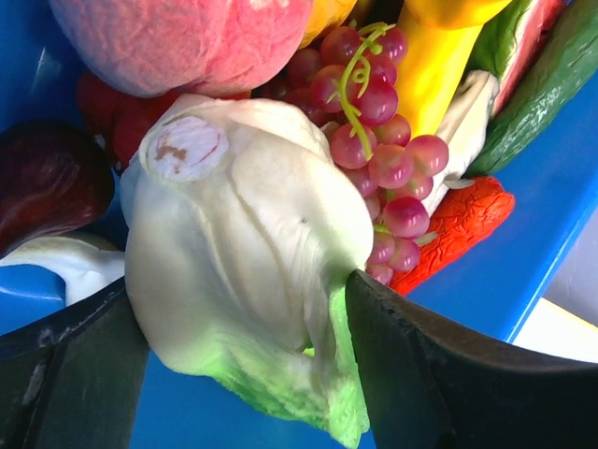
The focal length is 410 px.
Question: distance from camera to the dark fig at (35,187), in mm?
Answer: Depth: 133 millimetres.

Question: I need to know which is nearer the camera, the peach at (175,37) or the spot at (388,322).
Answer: the peach at (175,37)

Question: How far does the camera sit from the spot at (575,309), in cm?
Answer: I'd say 61.9 centimetres.

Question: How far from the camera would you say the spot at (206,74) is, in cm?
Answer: The spot at (206,74) sits about 9.7 centimetres away.

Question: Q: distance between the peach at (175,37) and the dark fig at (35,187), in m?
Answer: 0.087 metres or so.

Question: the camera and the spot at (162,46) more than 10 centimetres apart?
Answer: no

